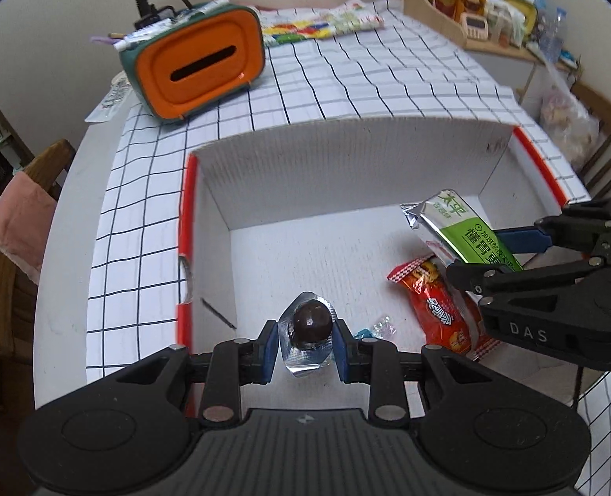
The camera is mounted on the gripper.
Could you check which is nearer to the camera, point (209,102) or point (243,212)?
point (243,212)
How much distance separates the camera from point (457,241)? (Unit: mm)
179 millimeters
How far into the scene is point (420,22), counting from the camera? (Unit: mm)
540 millimeters
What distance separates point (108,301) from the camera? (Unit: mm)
257 millimeters
